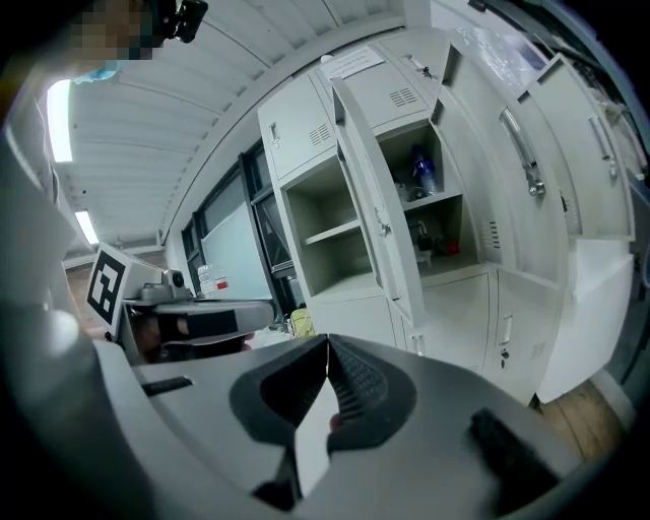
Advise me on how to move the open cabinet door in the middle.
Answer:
Grip its edge or handle and swing it slowly on its hinges, keeping the gripper clear of the frame.
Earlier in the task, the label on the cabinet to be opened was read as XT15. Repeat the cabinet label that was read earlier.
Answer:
XT15
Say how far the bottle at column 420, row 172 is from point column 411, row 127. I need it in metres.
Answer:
0.219 m
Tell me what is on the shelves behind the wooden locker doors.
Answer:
The lockers are pale grey metal, not wood.
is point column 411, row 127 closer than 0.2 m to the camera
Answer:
no
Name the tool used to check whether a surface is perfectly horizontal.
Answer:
A spirit level
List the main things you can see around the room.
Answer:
Lockers, windows, ceiling lights, a black-and-white marker, a person
